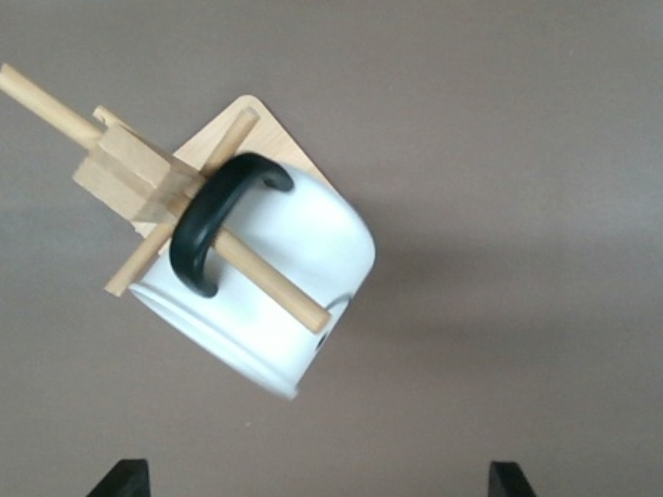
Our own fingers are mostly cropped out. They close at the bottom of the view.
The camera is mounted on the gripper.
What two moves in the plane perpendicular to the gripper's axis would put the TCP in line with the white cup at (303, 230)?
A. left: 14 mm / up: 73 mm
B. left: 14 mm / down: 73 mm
A. left: 14 mm / up: 73 mm
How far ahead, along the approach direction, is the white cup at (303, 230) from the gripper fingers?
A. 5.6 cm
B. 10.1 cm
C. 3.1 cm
B. 10.1 cm
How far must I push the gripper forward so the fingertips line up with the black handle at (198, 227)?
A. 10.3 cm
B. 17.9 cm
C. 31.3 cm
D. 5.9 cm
D. 5.9 cm
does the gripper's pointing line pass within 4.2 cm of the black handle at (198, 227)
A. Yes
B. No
B. No
